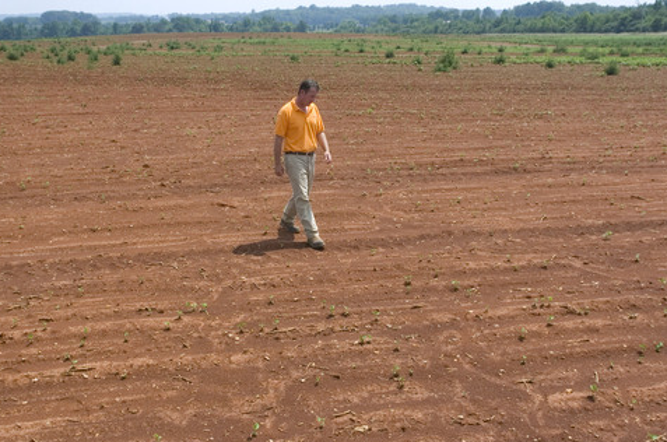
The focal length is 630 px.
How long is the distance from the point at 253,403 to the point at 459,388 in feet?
5.36

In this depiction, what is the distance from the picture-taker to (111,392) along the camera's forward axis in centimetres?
479

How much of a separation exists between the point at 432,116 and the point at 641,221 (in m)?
8.40

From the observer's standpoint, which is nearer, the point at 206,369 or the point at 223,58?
the point at 206,369

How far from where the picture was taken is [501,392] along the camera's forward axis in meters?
5.09

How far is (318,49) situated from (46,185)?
4157 centimetres

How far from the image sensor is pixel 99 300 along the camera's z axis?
20.4 ft

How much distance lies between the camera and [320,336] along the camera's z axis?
5.74 m

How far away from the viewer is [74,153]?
38.9 feet

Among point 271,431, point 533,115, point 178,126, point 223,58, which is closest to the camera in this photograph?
point 271,431

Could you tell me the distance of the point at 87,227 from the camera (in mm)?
8141

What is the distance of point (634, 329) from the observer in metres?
6.15

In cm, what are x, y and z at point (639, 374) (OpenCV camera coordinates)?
(252, 126, 545)

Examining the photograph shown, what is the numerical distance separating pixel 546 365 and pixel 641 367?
0.80 meters

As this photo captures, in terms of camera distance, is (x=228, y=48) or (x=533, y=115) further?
(x=228, y=48)

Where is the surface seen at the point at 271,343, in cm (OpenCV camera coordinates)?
(-55, 108, 559)

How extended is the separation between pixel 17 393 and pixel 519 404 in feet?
12.6

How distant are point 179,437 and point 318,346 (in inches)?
62.4

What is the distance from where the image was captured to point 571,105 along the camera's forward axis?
1931cm

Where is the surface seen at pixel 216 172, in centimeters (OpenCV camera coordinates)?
(-205, -84, 1092)

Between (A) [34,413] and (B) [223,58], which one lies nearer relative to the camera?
(A) [34,413]

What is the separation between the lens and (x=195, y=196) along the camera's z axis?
960cm

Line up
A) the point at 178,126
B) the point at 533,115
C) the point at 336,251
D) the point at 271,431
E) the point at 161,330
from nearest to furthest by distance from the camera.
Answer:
1. the point at 271,431
2. the point at 161,330
3. the point at 336,251
4. the point at 178,126
5. the point at 533,115
